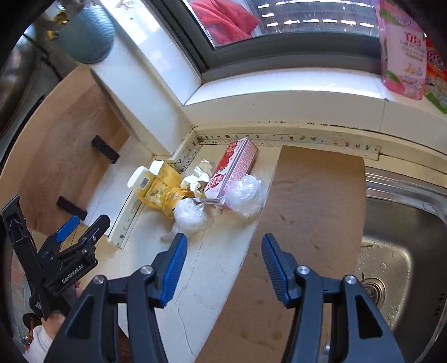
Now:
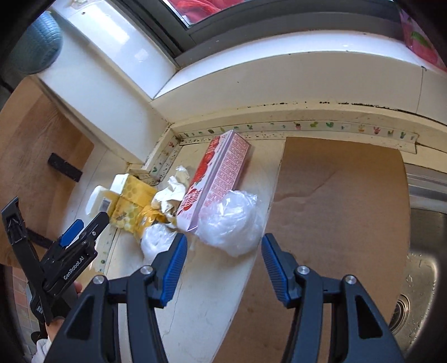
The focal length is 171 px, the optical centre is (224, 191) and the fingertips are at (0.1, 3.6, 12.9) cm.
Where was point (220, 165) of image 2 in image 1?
[238, 160]
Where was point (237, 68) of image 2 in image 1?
[252, 94]
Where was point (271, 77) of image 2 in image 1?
[275, 104]
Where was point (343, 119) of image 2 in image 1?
[323, 135]
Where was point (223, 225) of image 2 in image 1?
[242, 193]
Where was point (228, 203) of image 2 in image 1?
[245, 181]
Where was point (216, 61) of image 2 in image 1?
[236, 83]
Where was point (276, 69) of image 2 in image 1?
[279, 99]
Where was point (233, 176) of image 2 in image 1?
[246, 168]
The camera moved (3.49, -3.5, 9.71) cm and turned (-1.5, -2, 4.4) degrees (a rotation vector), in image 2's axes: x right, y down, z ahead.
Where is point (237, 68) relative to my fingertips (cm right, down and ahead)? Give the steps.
In image 1: (252, 94)
Lens distortion: too large to triangulate
Depth by eye ≈ 17.6 cm
Right of the camera ≈ 1.7 cm
Down from the camera ≈ -15.7 cm
From the fingertips = (right, down, depth) - fingertips = (1.7, -15.7, 17.6) - (0.1, 3.6, 12.9) = (1.6, -19.3, 4.7) cm
Between the fingers? no
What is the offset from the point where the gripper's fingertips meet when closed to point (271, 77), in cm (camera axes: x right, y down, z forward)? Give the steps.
In image 1: (275, 104)
Lens distortion: too large to triangulate
Depth by eye ≈ 17.2 cm
Right of the camera ≈ 5.8 cm
Down from the camera ≈ -14.1 cm
From the fingertips = (right, down, depth) - fingertips = (5.8, -14.1, 17.2) - (0.1, 3.6, 12.9) = (5.7, -17.7, 4.3) cm
Between the fingers? no
